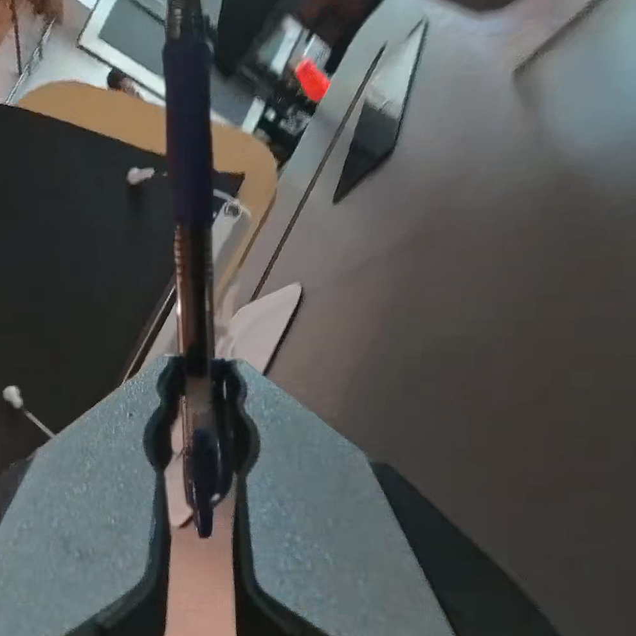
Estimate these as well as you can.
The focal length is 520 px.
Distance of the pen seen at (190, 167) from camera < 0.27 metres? Yes.
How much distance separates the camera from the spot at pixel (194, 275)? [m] Maybe 0.131 metres.
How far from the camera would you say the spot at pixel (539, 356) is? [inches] Looks like 8.0 inches.
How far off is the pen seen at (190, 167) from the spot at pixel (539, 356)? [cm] Best guess: 14.0 centimetres.
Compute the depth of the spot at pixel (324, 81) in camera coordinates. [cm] Somewhere near 170.6 centimetres.
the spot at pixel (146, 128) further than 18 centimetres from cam Yes.
